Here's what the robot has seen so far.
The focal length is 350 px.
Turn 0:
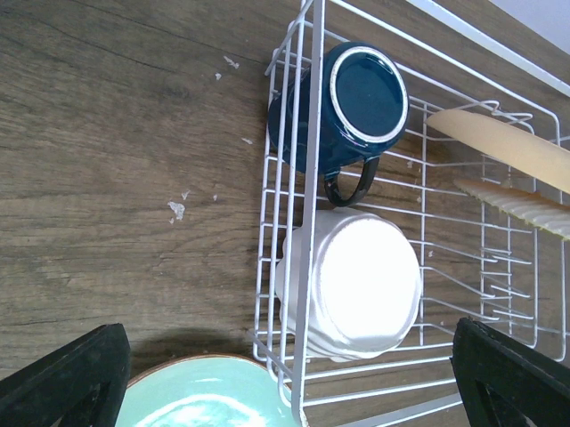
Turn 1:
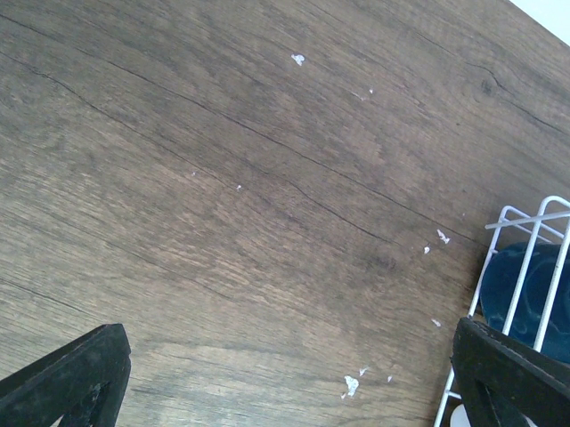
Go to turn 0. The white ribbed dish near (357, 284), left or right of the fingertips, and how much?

Right 5.4 centimeters

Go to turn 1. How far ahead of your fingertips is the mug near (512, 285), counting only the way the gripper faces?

Around 14.1 centimeters

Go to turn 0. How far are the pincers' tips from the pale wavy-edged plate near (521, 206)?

Around 29.3 centimeters

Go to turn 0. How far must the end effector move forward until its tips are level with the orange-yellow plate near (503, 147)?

Around 23.4 centimeters

